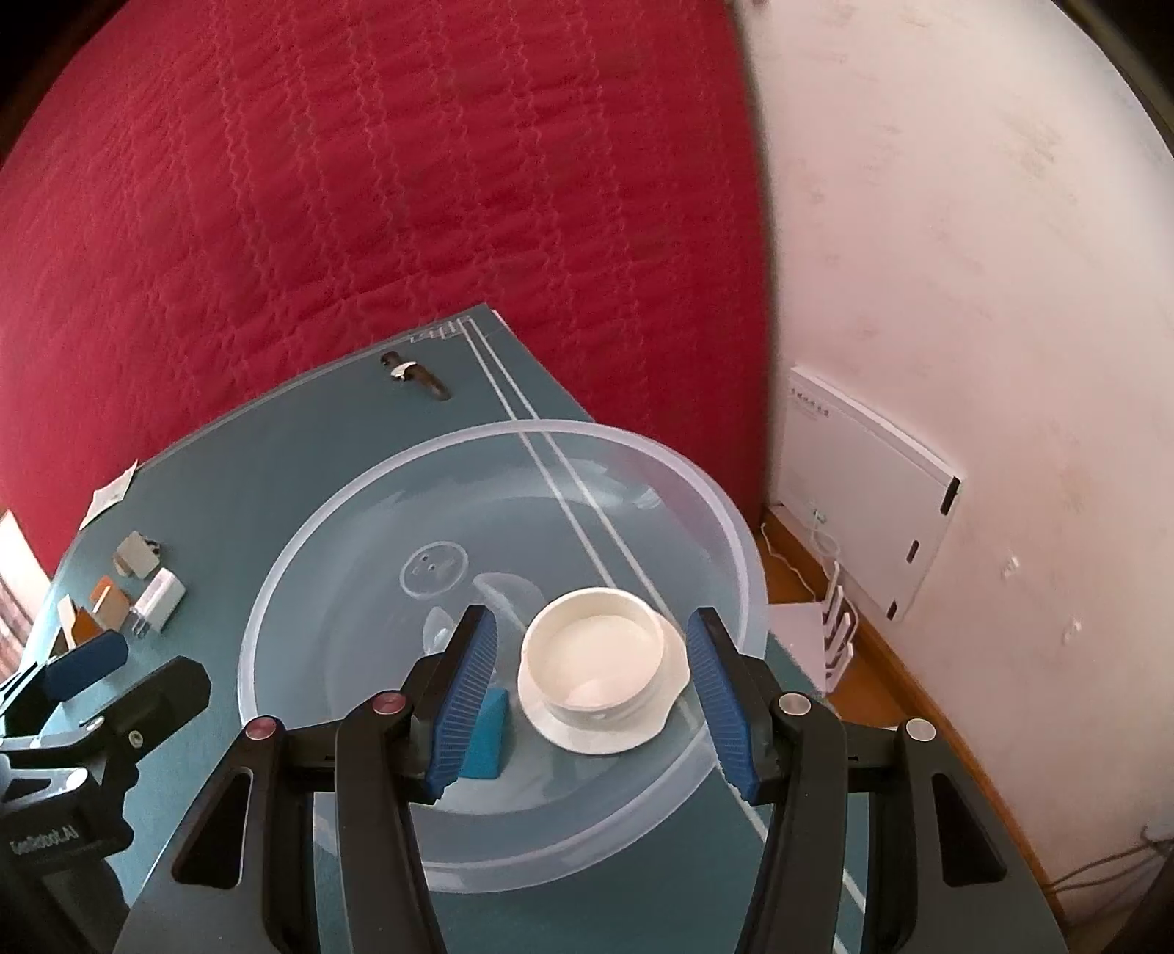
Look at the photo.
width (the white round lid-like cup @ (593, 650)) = 1.9 in
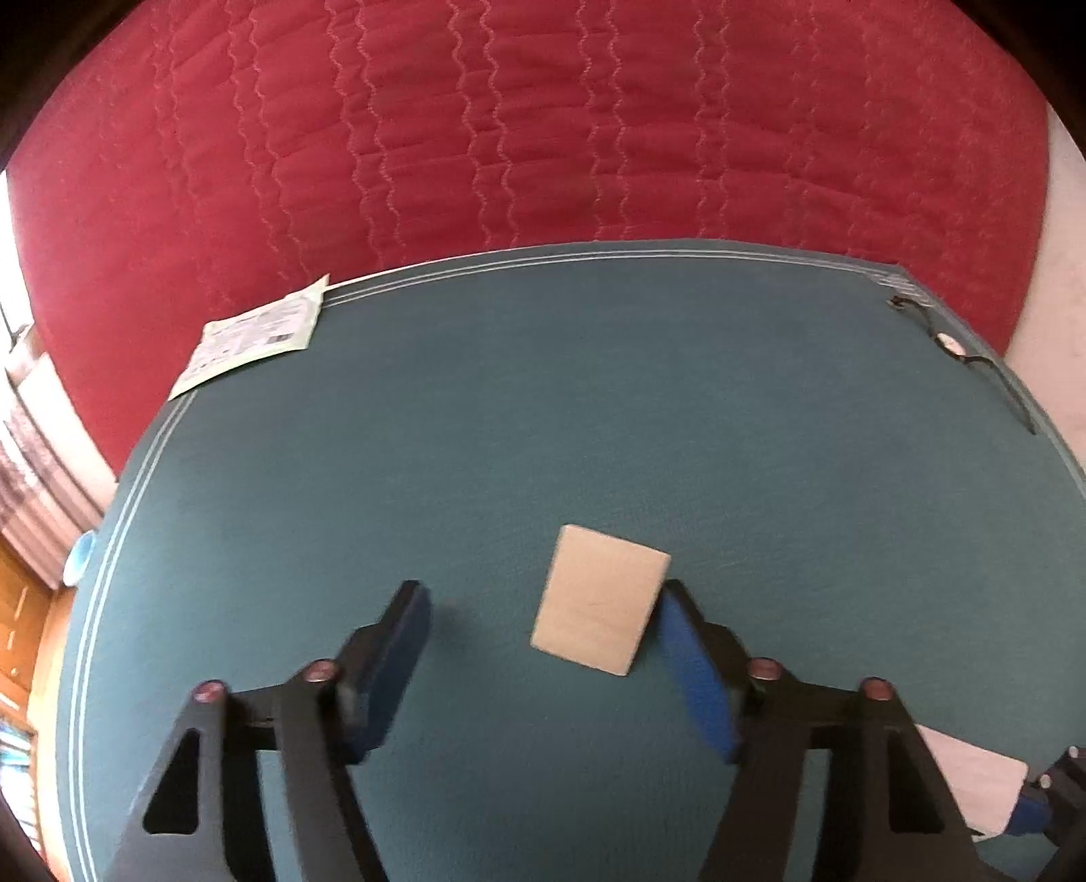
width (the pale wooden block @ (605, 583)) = 1.2 in
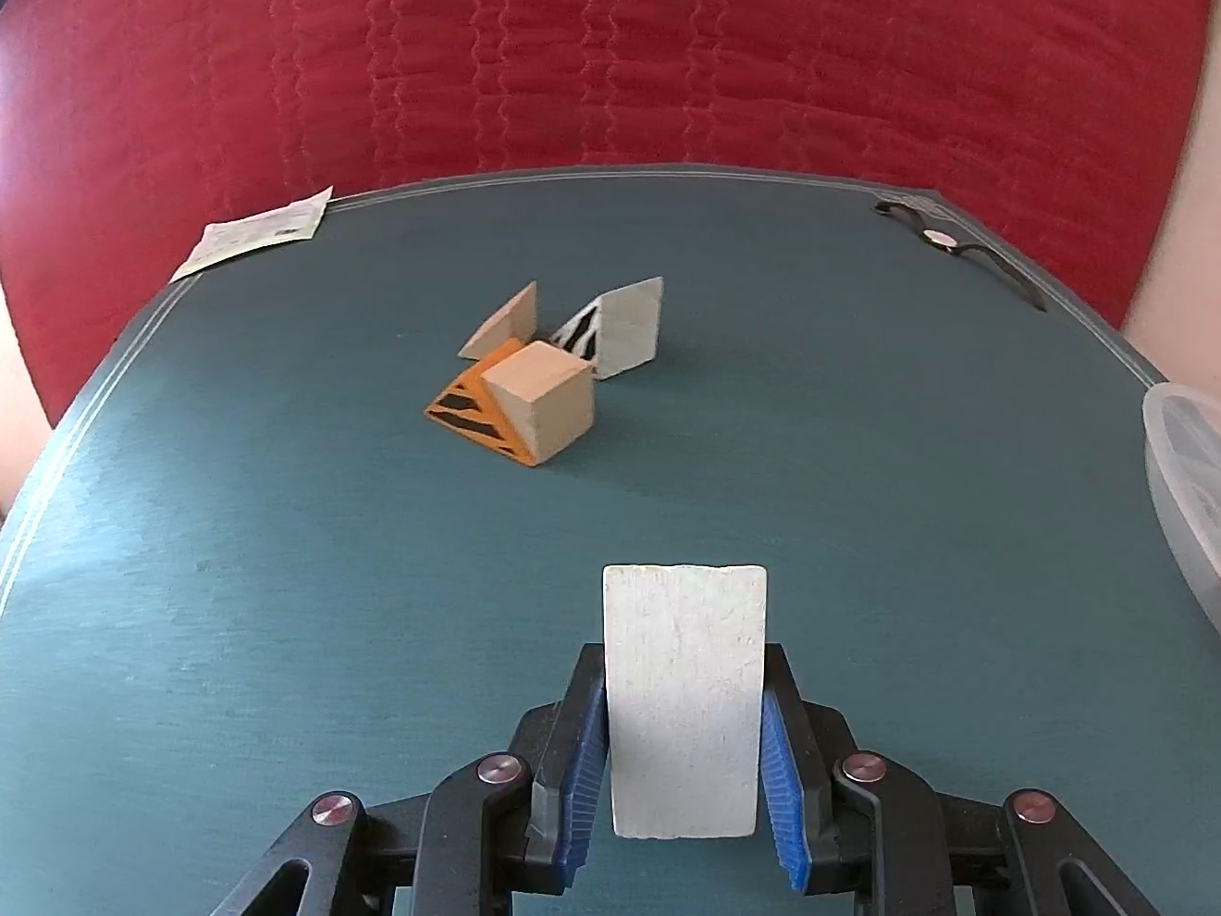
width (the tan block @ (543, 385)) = 1.3 in
